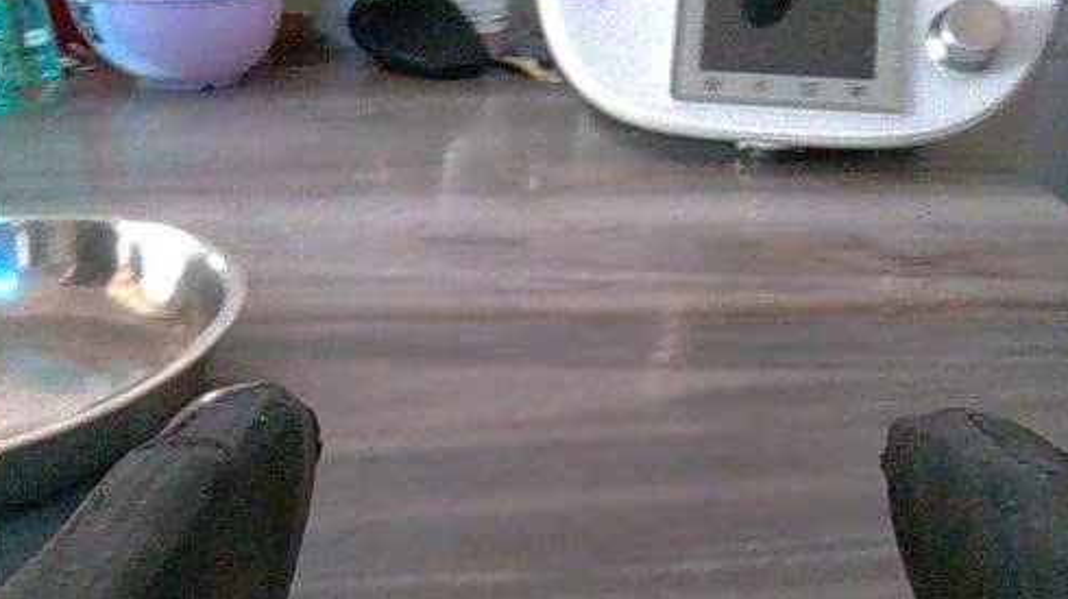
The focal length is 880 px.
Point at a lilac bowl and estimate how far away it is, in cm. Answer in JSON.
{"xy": [164, 46], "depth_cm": 57.2}
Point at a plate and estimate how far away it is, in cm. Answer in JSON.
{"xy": [14, 349], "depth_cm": 26.3}
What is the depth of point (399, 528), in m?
0.203
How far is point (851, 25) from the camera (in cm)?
46.2
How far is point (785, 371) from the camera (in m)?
0.272
